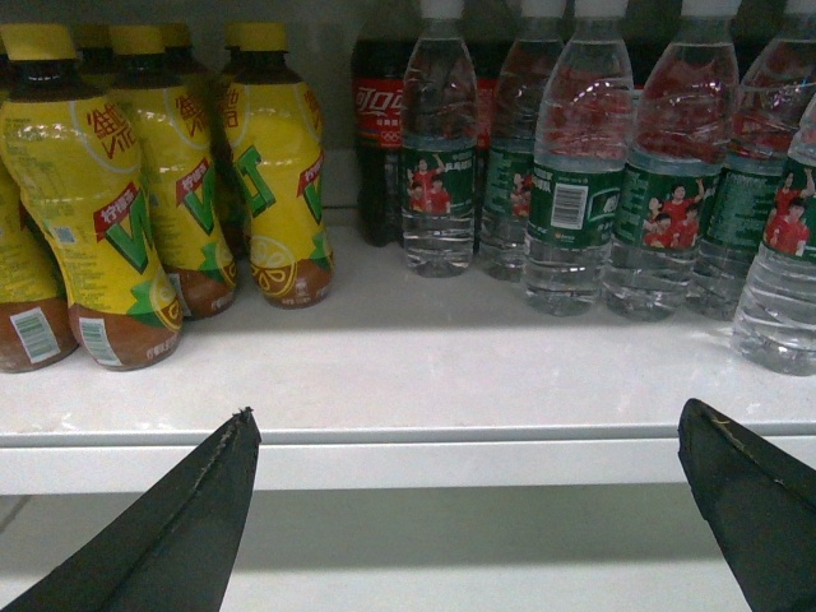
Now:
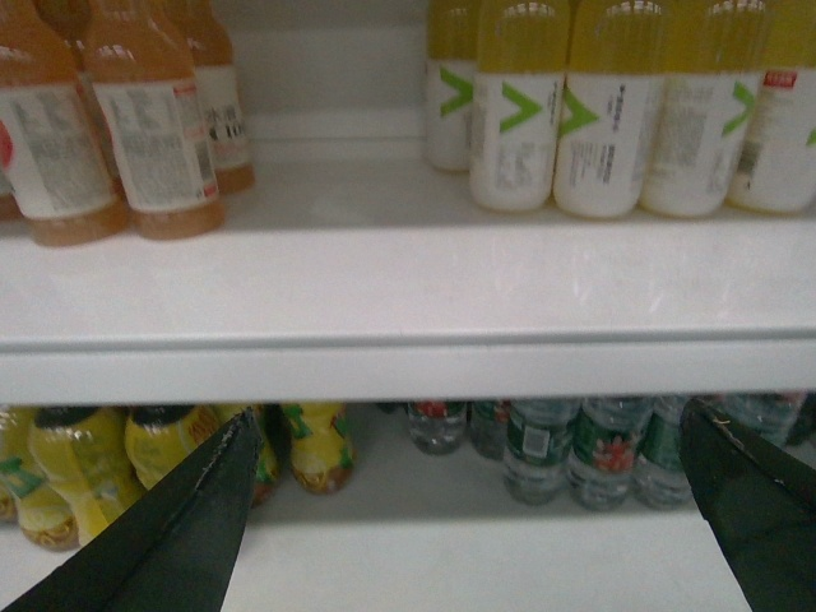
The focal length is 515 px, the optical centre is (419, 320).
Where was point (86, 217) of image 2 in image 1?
out of view
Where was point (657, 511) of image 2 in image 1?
[720, 321]
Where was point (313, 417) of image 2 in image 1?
[273, 175]
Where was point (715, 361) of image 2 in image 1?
out of view
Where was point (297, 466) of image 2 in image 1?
[257, 259]
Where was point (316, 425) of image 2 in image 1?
[280, 190]
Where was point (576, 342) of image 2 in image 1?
out of view
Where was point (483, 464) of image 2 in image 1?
[495, 285]
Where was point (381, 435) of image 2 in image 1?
[368, 262]
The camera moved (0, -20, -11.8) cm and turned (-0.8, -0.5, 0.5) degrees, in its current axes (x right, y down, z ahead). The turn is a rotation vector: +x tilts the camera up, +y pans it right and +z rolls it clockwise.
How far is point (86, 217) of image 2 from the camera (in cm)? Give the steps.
In image 1: out of view, so can't triangulate
Depth by eye ≈ 36.0 cm
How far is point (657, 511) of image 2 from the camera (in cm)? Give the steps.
In image 1: (720, 321)
Lens distortion: small
Corrected for the turn = (720, 321) rotated by (0.8, 0.5, -0.5) degrees = (726, 311)
Parallax in y = 311 - 511 = -200 px
Pixels from centre = 311 - 320 = -9 px
Depth = (focal length * move down - pixels from centre * move ahead) / parallax = (515 * (-20) - (-9) * (-11.8)) / (-200) = (-10300 - 106.2) / (-200) = -10406.2 / (-200) = 52.0 cm
